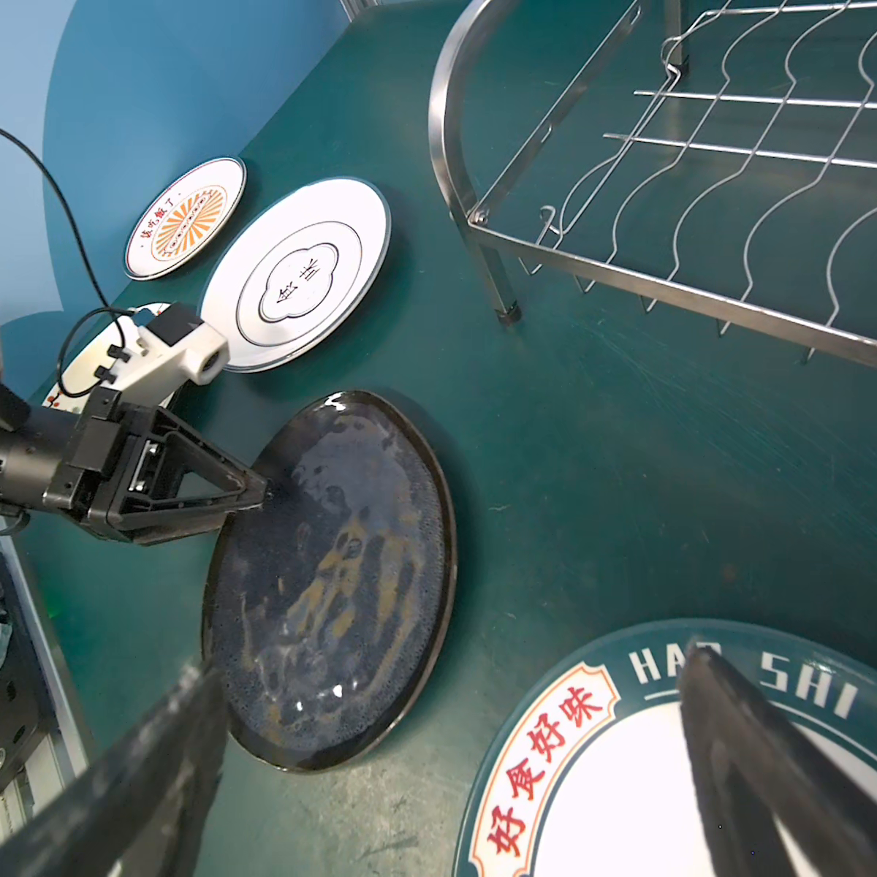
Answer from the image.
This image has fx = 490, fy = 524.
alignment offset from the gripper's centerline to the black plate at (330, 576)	64 mm left, 124 mm down
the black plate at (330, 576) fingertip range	210 mm
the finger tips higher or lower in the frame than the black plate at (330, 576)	lower
